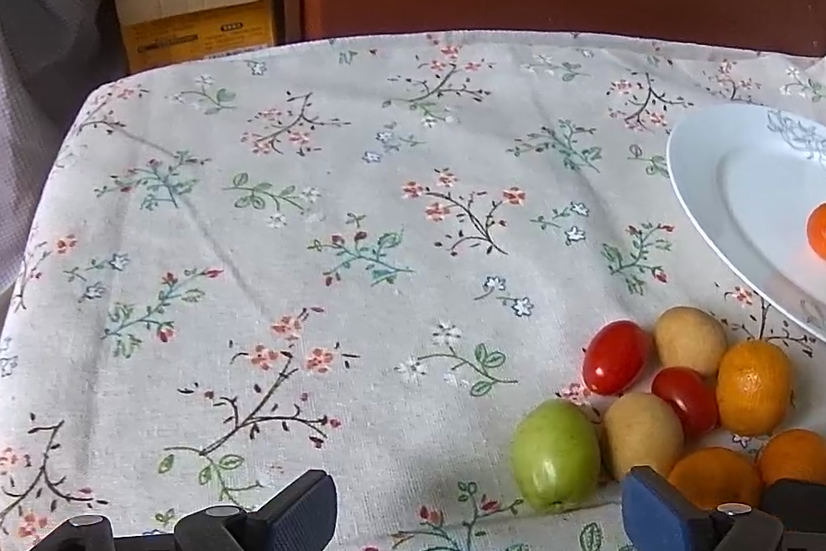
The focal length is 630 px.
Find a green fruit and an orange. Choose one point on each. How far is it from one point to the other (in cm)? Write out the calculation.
Green fruit: at (555, 444), depth ≈ 17.9 cm
Orange: at (750, 380), depth ≈ 19.8 cm
Difference across the image ≈ 7.1 cm
Depth difference = 19.8 - 17.9 = 1.9 cm
Total distance = √(difference across the image² + depth difference²) = √(7.1² + 1.9²) = 7.3 cm
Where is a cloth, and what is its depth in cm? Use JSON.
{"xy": [345, 259], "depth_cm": 24.6}
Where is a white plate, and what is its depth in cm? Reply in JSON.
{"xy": [750, 171], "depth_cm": 32.0}
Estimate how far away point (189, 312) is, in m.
0.218
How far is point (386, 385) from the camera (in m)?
0.213
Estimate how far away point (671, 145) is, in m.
0.303
